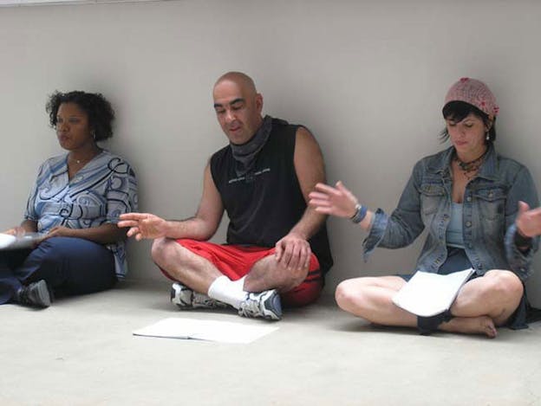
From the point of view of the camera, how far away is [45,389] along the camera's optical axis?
3400 mm

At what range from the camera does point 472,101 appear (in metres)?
4.26

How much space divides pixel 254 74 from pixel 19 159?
5.44 feet

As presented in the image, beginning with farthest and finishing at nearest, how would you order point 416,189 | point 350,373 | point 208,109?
point 208,109 → point 416,189 → point 350,373

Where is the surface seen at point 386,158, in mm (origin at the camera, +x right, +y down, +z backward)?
(566, -216, -4883)

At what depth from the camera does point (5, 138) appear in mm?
5961

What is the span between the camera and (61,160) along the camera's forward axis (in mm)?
5559

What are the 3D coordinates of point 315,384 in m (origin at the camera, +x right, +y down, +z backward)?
(0.15, 0.62, -3.39)

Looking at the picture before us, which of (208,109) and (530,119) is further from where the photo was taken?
(208,109)

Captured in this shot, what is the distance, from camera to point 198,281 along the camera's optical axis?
4.64m

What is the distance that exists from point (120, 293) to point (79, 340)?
1.08 meters

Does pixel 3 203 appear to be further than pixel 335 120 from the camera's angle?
Yes

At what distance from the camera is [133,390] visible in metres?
3.35

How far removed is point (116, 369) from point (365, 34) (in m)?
2.14

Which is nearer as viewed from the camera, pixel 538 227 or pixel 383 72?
pixel 538 227

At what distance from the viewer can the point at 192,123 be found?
5.41 metres

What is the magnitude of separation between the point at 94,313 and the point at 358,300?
1.28 metres

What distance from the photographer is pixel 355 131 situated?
4.95 m

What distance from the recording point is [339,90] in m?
4.97

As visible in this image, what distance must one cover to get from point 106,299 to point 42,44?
5.50 ft

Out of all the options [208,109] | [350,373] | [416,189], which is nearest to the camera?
[350,373]

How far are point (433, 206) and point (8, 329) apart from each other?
1.94 metres

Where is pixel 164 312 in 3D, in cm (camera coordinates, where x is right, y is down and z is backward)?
(-50, 52, -467)
